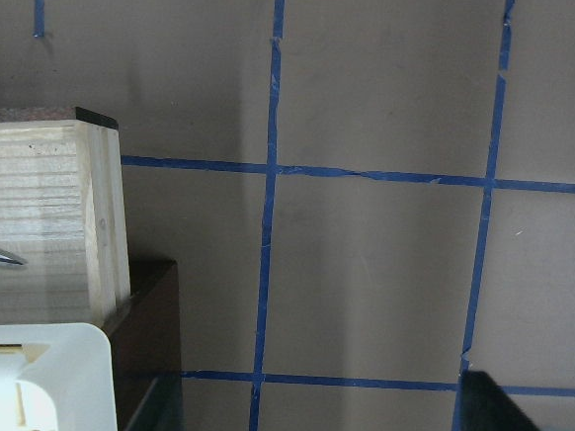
line length pixel (514, 417) to pixel (49, 190) (inches):
14.6
pixel (369, 228) camera range (inches):
19.8
pixel (165, 259) vs pixel (49, 190) closest:
pixel (49, 190)
